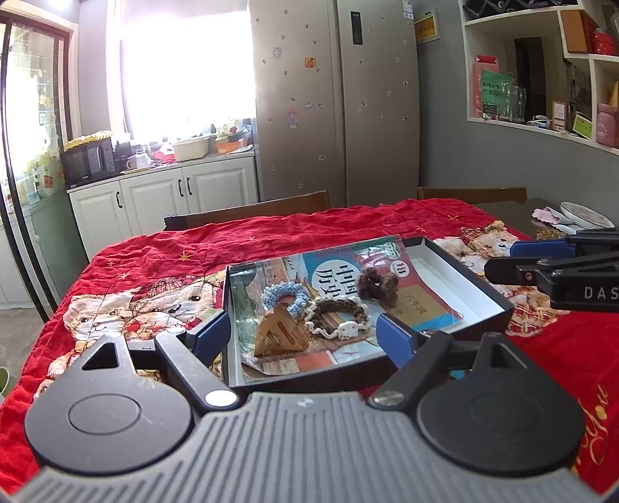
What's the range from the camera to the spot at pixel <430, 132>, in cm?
143.9

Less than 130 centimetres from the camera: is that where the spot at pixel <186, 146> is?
nope

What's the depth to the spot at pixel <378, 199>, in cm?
155.9

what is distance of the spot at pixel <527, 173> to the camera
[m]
0.883

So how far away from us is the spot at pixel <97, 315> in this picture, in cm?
34.3

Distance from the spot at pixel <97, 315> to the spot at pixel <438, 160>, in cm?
163.0

